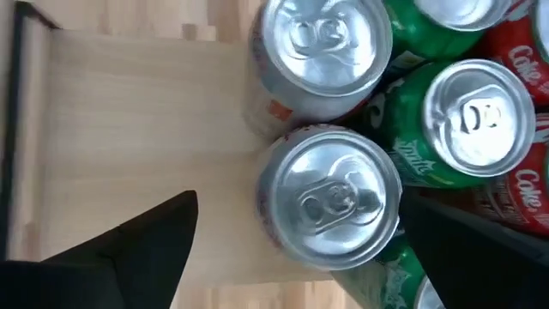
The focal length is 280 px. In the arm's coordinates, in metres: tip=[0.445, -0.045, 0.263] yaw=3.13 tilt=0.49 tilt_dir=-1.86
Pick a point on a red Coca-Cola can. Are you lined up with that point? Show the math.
Red Coca-Cola can: pixel (513, 44)
Going straight down, the gripper lands at: (306, 201)
Offset right in the picture: about 0.108 m
Offset up in the picture: about 0.077 m
Picture right, in the arm's axes = (cos(yaw), sin(yaw)) = (cos(3.13), sin(3.13)) = (-1.000, 0.012)
Picture up, in the arm's axes = (-sin(yaw), cos(yaw)) = (-0.012, -1.000)
Move = offset right * picture right + offset up * picture up = 0.108 * (-1.000, 0.012) + 0.077 * (-0.012, -1.000) = (-0.109, -0.076) m
Target = tip + move = (0.445, -0.045) + (-0.109, -0.076) = (0.336, -0.121) m
Distance to move = sqrt((-0.109)^2 + (-0.076)^2) = 0.133 m
Lined up (within 0.02 m)? 0.133 >= 0.02, so no
